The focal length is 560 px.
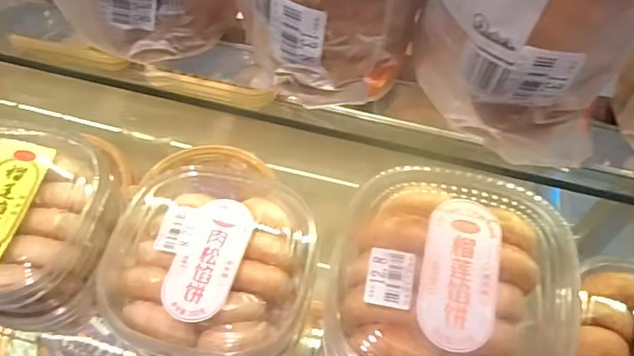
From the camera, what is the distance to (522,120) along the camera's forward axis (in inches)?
11.47

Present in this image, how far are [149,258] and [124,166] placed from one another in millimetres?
538

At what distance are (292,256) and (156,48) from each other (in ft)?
0.684

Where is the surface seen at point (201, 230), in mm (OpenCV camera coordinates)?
(-95, 44, 460)

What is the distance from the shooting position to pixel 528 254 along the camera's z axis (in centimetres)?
39.2

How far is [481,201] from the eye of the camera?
1.290 ft

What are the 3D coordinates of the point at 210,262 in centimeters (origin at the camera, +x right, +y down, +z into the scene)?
(-8.5, 6.8, 44.3)

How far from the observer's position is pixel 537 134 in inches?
11.69

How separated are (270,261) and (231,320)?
56 millimetres

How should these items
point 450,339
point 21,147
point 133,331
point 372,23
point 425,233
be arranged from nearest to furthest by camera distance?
point 372,23
point 450,339
point 425,233
point 133,331
point 21,147

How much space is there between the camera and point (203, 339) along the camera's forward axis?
433 millimetres

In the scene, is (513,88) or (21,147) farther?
(21,147)

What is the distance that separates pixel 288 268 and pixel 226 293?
58 millimetres

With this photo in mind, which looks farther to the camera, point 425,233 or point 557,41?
point 425,233

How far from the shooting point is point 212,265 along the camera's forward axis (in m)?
0.442

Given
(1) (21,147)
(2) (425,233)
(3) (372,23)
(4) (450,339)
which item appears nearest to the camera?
(3) (372,23)

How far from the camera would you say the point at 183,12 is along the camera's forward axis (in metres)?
0.315

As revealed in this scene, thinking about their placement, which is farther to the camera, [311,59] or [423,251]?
[423,251]

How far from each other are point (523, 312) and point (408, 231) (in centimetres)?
10.0

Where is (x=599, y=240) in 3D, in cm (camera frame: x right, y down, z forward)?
(40.2, 8.9, 78.0)

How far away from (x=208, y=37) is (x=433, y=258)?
0.206 meters

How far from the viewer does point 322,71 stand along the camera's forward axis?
0.301m

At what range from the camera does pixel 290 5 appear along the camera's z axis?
0.273 meters
